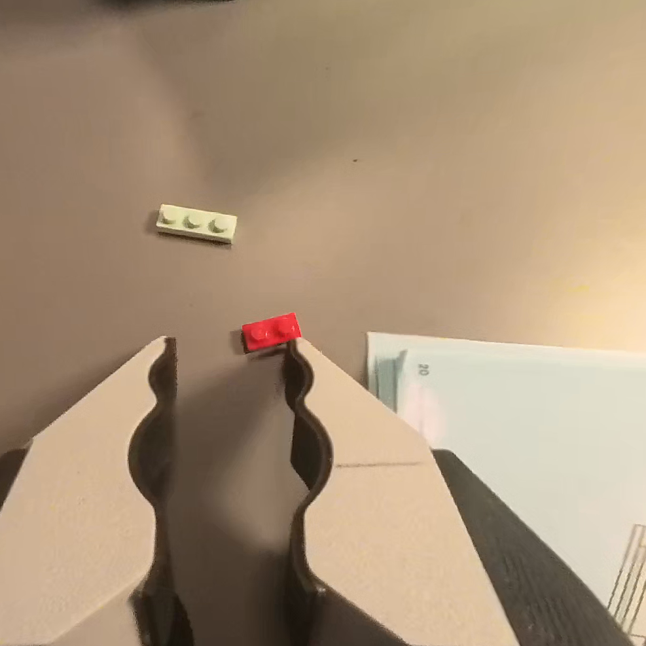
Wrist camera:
[INFO] the surface at [298, 389] or the surface at [252, 161] farther away: The surface at [252, 161]
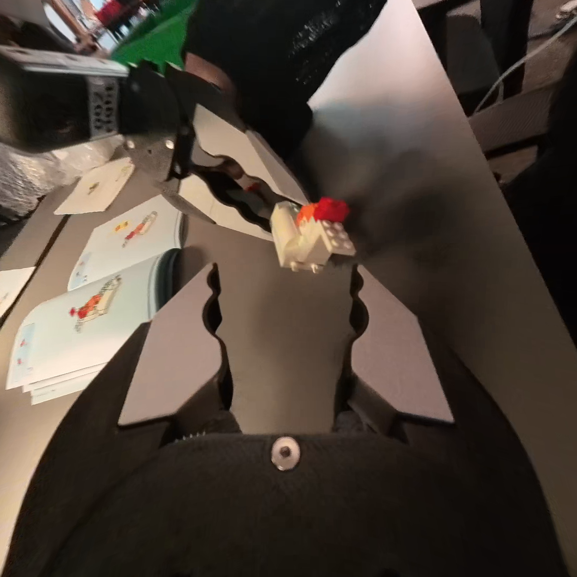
[INFO] the surface at [0, 111] or the surface at [18, 495] farther away: The surface at [18, 495]
